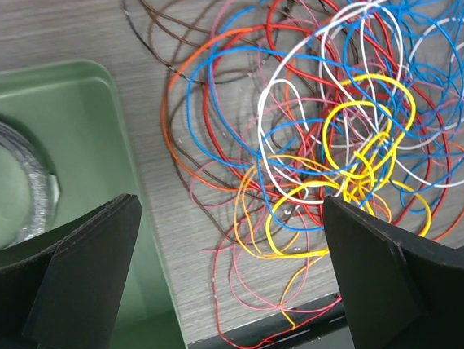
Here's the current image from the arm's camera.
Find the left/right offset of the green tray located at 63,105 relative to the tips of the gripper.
left 0.112 m
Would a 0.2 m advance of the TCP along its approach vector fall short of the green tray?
no
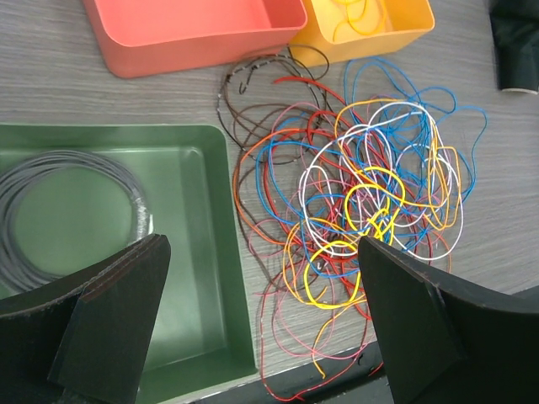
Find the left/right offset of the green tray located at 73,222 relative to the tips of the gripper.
left 0.152 m
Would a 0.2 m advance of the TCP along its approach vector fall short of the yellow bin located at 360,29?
yes
